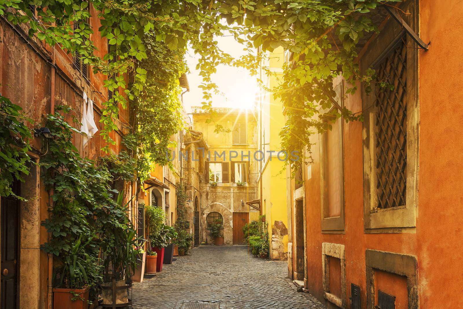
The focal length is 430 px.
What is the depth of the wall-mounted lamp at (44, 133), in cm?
524.6
